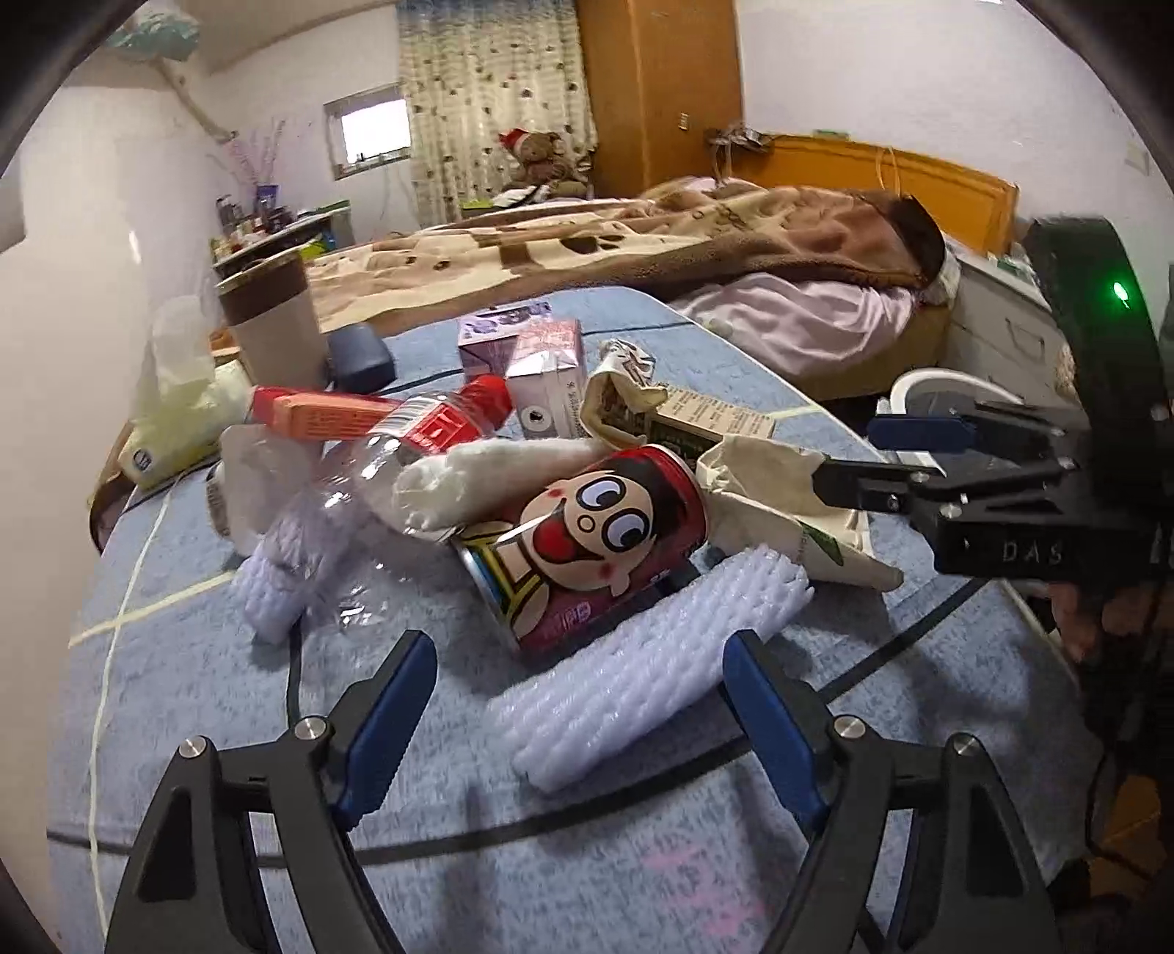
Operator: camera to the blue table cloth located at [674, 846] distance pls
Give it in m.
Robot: 0.104 m
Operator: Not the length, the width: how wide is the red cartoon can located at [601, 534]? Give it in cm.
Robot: 4.5 cm
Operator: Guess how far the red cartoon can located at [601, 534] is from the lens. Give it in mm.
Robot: 140 mm
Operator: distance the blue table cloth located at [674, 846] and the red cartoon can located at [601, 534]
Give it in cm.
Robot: 10.0 cm
